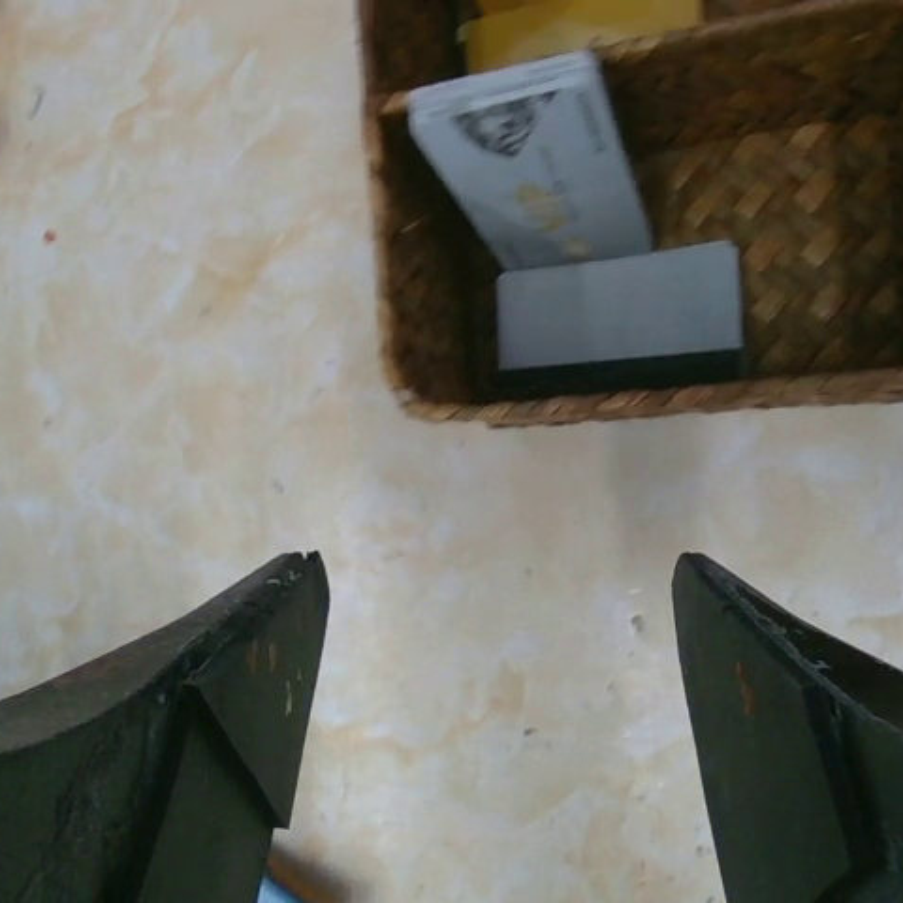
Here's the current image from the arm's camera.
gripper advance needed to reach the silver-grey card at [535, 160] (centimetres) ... 14.1
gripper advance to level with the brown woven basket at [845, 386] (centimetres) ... 6.3
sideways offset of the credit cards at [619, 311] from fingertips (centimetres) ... 4.1 right
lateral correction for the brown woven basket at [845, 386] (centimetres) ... 8.7 right
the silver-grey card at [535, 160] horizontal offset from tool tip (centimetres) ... 1.1 right
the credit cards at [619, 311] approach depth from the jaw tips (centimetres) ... 14.3
